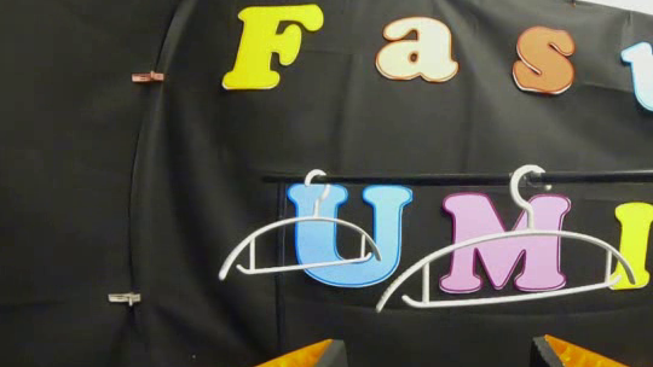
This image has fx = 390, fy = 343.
Operator: Is the distance from the camera to pixel x=559, y=321 greater than the distance to pixel x=157, y=245?
Options: No | Yes
Robot: No
Operator: How far is pixel x=443, y=226 away from pixel x=577, y=138?
Options: 509mm | 886mm | 292mm
Robot: 509mm
Operator: Between pixel x=559, y=321 and pixel x=627, y=251, how far is it?
Options: 327mm | 555mm
Robot: 327mm
Operator: camera to pixel x=443, y=226 distance pls
Options: 586mm | 1008mm
Robot: 1008mm
